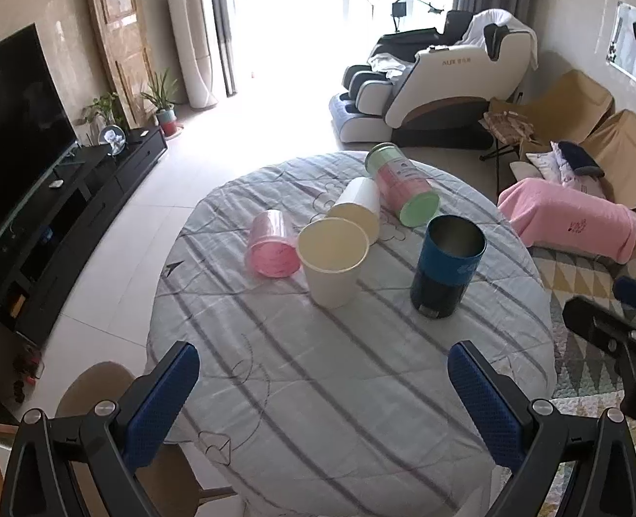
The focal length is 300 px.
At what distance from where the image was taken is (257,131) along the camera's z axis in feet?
6.641

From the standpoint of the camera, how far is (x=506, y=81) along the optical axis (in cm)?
143.0

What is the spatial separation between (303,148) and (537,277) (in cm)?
171.2

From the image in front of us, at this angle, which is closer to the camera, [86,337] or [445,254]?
[445,254]

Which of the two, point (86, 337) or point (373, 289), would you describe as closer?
point (373, 289)

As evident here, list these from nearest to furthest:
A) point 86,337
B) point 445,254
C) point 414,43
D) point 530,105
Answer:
point 445,254 → point 86,337 → point 530,105 → point 414,43

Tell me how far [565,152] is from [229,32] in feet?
8.810

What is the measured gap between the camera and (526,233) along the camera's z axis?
0.776m

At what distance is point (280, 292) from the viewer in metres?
0.368

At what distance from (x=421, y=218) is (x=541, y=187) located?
0.651 metres

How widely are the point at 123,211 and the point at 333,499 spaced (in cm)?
185.5

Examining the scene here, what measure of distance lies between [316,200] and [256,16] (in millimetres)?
3013

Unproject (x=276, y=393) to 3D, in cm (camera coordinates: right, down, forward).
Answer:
(-4.4, 14.1, 29.1)

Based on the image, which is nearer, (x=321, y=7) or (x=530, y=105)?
(x=530, y=105)

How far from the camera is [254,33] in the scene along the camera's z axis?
7.927 ft

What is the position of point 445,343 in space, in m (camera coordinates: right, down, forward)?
(0.149, 0.099, 0.320)

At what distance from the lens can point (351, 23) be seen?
212.8 cm

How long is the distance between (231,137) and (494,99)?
1837 mm

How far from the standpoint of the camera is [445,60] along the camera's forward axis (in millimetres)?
1294

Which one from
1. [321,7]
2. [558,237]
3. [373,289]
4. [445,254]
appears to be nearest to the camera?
[445,254]

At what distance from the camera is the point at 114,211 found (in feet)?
4.827

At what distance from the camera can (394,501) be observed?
21.8 centimetres

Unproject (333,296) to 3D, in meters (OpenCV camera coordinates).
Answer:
(0.017, 0.041, 0.329)
